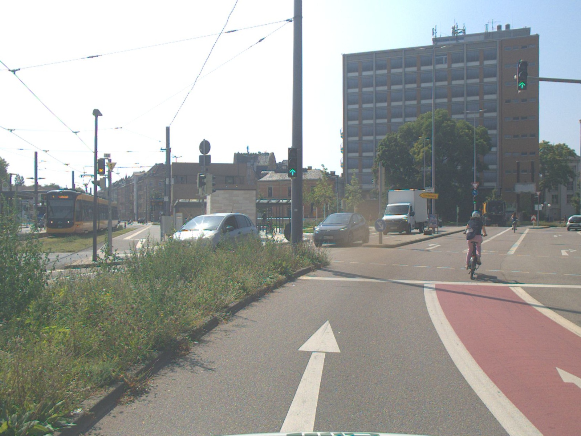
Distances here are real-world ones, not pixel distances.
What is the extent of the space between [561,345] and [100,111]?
1588 cm

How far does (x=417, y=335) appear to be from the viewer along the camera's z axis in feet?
24.6

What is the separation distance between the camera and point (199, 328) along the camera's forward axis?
23.5ft

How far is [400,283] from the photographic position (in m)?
13.0

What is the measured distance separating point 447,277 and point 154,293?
9.59 meters

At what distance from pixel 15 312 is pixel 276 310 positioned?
12.9 ft

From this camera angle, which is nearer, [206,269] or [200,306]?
[200,306]

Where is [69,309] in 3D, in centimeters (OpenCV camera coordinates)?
(-267, 105, 714)

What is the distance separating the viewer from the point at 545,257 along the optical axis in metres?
21.1

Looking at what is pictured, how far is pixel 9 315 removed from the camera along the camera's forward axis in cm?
605

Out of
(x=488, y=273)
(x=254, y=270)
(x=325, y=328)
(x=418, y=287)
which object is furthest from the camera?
(x=488, y=273)

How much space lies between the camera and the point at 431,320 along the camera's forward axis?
340 inches

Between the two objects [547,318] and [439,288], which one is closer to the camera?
[547,318]

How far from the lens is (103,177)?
22207 millimetres

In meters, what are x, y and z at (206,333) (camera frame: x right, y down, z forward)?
(-1.04, 1.37, 7.33)

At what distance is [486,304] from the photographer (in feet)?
33.4

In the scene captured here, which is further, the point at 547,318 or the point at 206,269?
the point at 206,269

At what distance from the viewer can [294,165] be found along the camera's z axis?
16740mm

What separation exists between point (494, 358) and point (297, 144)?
1137 cm

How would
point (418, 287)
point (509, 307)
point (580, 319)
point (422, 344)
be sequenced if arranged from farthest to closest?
point (418, 287), point (509, 307), point (580, 319), point (422, 344)

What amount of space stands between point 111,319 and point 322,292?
19.8 ft

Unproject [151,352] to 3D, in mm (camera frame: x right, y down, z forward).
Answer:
(-1359, 1253, 5777)

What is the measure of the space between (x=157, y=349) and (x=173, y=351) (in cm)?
27
